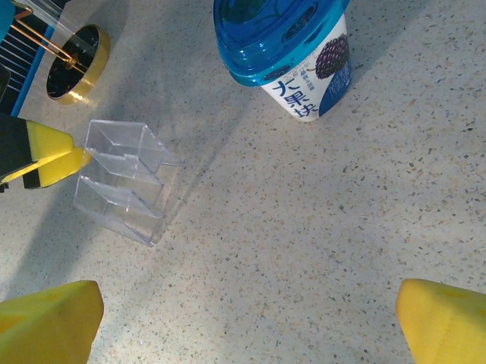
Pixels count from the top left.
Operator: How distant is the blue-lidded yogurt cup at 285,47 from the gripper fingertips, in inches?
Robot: 5.8 in
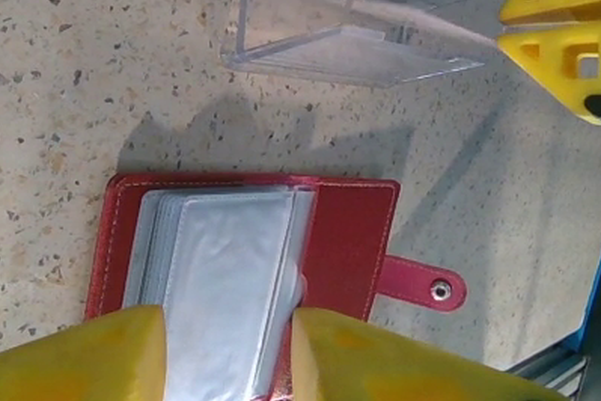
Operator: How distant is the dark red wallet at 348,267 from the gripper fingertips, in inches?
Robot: 7.3 in
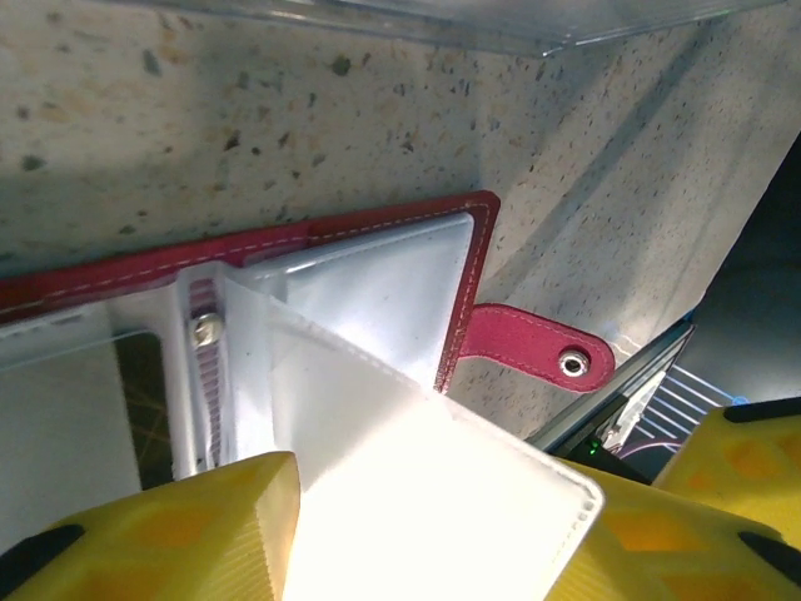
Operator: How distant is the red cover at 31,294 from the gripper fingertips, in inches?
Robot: 2.7 in
